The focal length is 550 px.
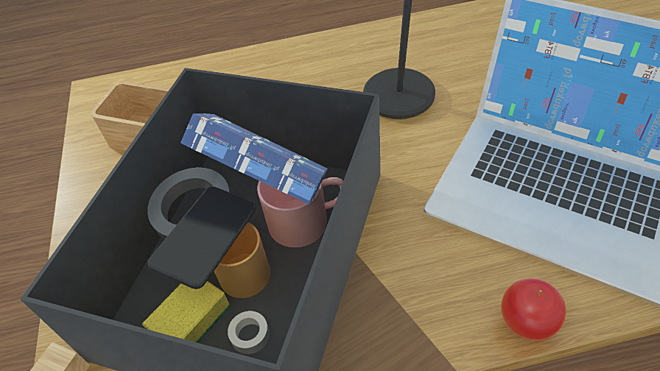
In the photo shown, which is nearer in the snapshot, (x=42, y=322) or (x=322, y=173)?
(x=322, y=173)

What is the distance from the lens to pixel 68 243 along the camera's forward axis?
0.649 m

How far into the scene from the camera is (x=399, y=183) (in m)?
0.877

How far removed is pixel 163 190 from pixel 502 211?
48.4cm

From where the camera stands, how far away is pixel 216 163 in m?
0.933

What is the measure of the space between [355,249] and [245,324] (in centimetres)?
18.4

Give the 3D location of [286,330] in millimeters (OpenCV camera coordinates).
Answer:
(-57, 191, 730)

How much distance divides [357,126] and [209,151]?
9.32 inches

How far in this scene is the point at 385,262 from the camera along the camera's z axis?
78.8 cm

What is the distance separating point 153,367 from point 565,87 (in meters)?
0.702

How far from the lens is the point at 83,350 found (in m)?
0.689

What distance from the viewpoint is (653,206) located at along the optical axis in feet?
2.608

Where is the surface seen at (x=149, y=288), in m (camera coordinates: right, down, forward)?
(-0.257, 0.146, 0.789)

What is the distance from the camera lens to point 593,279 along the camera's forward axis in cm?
73.6

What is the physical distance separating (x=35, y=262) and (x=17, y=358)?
355 mm

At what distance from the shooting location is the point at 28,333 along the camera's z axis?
175.7 centimetres

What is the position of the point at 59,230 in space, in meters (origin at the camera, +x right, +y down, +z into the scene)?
(-0.427, 0.070, 0.874)

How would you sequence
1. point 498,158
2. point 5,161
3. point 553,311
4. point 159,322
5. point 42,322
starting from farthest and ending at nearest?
point 5,161 > point 498,158 > point 42,322 > point 159,322 > point 553,311

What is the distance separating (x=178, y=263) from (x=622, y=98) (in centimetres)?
66.6

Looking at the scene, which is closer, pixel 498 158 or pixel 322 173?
pixel 322 173

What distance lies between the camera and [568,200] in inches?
32.04

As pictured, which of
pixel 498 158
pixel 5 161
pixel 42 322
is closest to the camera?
pixel 42 322
